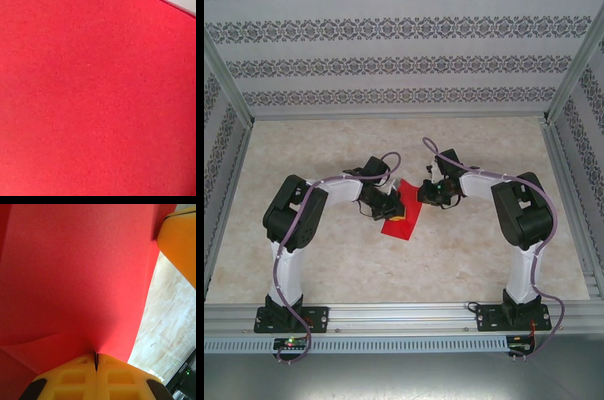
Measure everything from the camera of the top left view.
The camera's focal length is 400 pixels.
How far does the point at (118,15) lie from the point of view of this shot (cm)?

About 8.9 centimetres.

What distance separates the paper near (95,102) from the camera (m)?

About 0.098 metres.

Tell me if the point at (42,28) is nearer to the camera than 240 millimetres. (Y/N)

Y.

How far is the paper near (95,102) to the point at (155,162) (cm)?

About 2.1 centimetres.

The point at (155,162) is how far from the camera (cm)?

About 9.0 centimetres.

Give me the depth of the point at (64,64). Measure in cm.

About 10.3 centimetres.

